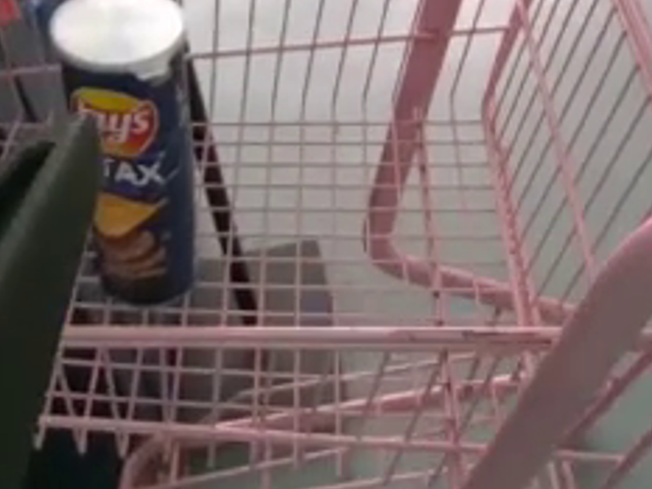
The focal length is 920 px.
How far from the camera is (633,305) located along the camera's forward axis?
0.332 meters

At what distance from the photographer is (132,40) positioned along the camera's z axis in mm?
441

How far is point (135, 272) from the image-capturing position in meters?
0.548

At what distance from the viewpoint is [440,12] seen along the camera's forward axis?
25.46 inches

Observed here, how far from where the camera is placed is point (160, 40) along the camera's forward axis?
0.441 m

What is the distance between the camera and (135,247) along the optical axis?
1.740ft

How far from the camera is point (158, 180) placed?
0.494m

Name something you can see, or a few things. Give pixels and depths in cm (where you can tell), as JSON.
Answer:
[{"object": "blue can", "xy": [135, 149], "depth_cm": 47.2}, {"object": "cart", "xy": [328, 317]}]
